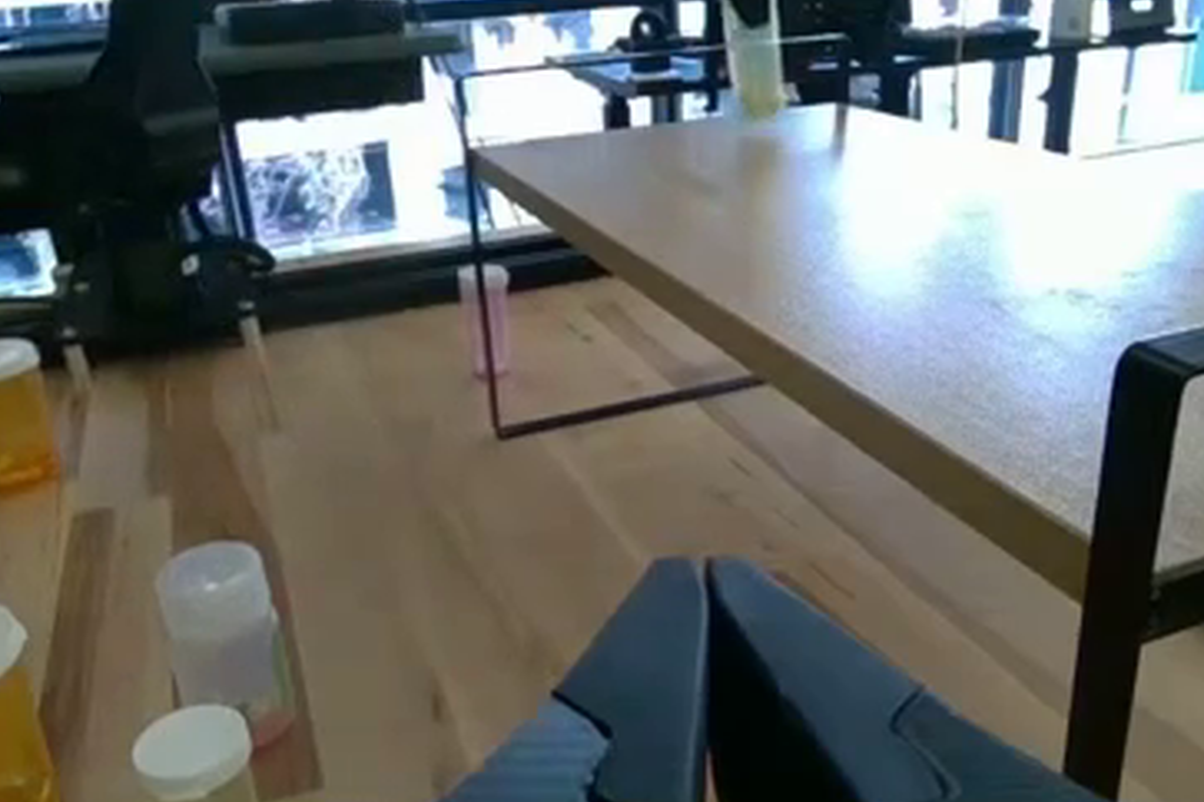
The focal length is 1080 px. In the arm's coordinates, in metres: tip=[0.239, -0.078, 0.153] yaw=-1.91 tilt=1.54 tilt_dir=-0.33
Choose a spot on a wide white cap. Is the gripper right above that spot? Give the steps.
Wide white cap: pixel (210, 581)
Going straight down, the gripper lands: below the image
Offset right in the image ≈ -0.138 m
Offset up in the image ≈ 0.187 m
Image right, in the arm's axes = (cos(yaw), sin(yaw)) = (cos(-1.91), sin(-1.91)) = (-0.333, -0.943)
Image up, in the arm's axes = (-sin(yaw), cos(yaw)) = (0.943, -0.333)
Move = offset right × image right + offset up × image up = -0.138 × (-0.333, -0.943) + 0.187 × (0.943, -0.333) = (0.222, 0.068) m
Target = tip + move = (0.239, -0.078) + (0.222, 0.068) = (0.461, -0.010) m
Distance to move = √(0.222² + 0.068²) = 0.232 m
Lined up (within 0.02 m)? 0.232 ≥ 0.02, so no
